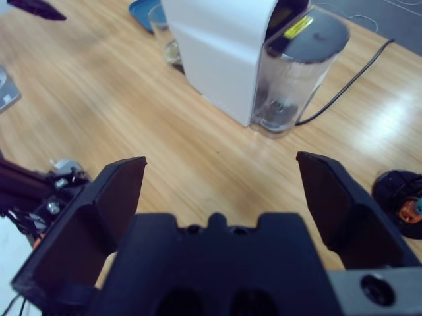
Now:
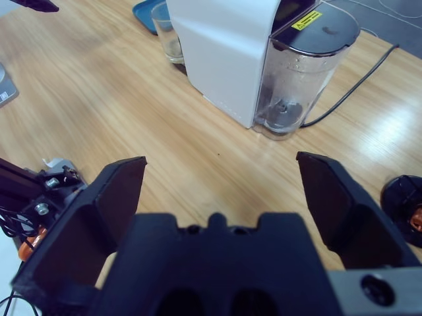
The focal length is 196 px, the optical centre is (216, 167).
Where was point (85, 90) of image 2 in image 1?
[86, 91]
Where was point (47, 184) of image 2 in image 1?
[57, 184]
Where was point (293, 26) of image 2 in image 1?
[286, 32]
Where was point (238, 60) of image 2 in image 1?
[234, 64]
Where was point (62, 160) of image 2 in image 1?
[69, 161]
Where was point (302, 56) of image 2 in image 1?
[295, 63]
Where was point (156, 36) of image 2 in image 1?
[153, 35]
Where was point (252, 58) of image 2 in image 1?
[247, 63]
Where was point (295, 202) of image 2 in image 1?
[292, 198]
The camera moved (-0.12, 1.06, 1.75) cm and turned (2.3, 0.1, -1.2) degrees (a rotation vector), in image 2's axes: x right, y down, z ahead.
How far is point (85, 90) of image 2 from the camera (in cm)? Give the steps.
Match in image 1: (86, 91)
Lens distortion: small
With the camera's turn undone = (86, 91) rotated by (-2.3, -0.1, 1.2) degrees = (89, 97)
Parallax in y = 97 − 90 = 7 px, too small to triangulate
Depth ≈ 42.8 cm
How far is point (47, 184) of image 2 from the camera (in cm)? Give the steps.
Match in image 1: (57, 184)
Lens distortion: small
With the camera's turn undone = (57, 184) rotated by (-2.3, -0.1, 1.2) degrees = (55, 189)
Parallax in x = 55 − 47 = 8 px, too small to triangulate
Depth ≈ 28.8 cm
